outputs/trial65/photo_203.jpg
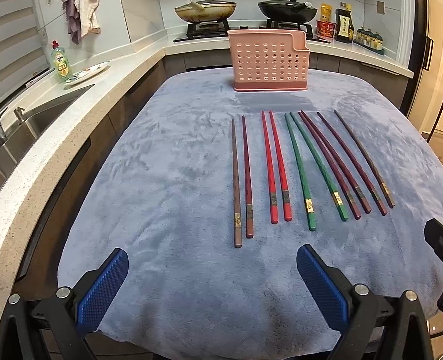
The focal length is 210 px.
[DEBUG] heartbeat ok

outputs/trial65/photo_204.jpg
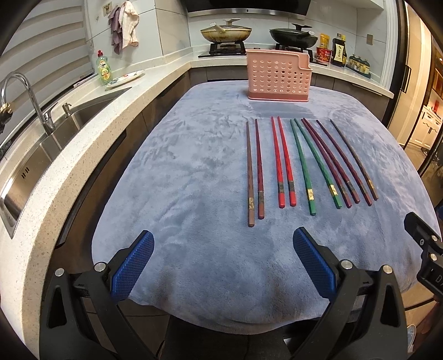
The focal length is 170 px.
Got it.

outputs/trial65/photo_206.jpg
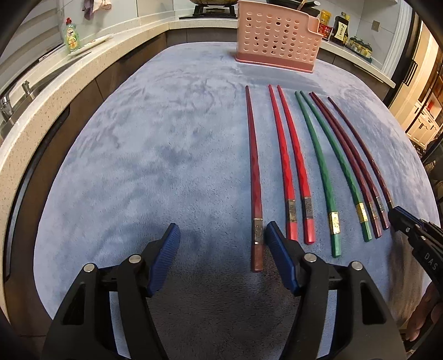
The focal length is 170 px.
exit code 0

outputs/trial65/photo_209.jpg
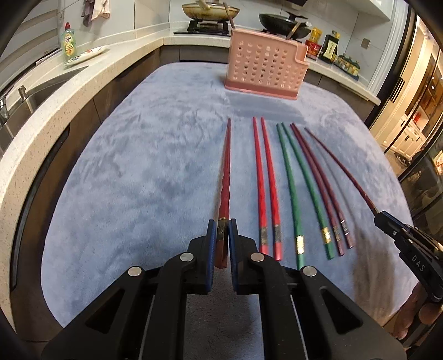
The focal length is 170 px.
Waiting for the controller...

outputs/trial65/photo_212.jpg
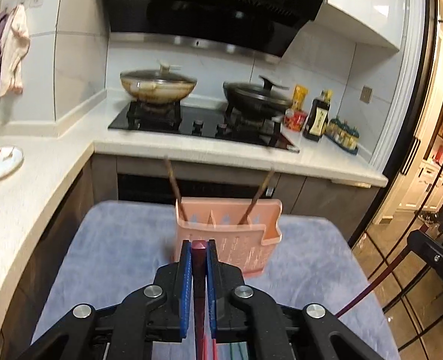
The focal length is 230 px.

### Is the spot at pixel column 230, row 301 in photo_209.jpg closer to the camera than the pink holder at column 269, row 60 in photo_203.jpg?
yes

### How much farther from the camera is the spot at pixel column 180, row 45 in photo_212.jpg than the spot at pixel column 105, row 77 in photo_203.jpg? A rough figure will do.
55 centimetres

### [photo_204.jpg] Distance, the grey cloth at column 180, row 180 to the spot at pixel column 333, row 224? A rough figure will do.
roughly 23 centimetres

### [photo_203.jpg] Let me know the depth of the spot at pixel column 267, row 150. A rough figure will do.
roughly 30 centimetres

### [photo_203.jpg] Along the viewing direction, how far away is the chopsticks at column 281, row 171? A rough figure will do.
roughly 27 centimetres

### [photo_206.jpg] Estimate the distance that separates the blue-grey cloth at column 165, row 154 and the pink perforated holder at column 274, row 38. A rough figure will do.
roughly 31 centimetres

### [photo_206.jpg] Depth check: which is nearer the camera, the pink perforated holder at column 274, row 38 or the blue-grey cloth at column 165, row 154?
the blue-grey cloth

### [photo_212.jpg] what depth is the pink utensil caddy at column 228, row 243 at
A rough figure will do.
roughly 36 centimetres

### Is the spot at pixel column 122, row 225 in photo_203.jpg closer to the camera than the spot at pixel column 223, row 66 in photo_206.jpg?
yes

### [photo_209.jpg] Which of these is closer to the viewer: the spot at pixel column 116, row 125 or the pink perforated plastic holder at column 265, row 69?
the spot at pixel column 116, row 125

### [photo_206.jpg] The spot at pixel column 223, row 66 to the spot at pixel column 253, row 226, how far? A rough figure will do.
roughly 30 centimetres

